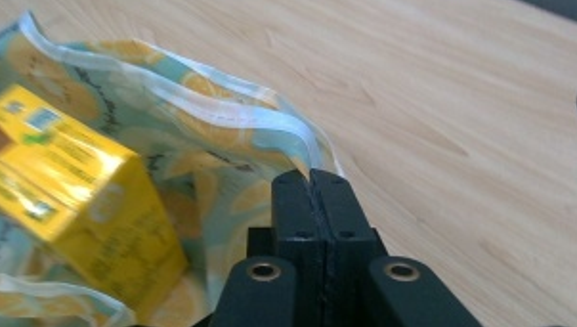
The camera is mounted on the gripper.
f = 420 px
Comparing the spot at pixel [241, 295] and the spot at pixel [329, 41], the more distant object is the spot at pixel [329, 41].
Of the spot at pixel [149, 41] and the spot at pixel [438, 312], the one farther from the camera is the spot at pixel [149, 41].
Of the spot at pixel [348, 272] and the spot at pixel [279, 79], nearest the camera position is the spot at pixel [348, 272].
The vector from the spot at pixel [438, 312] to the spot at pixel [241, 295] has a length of 0.03 metres.
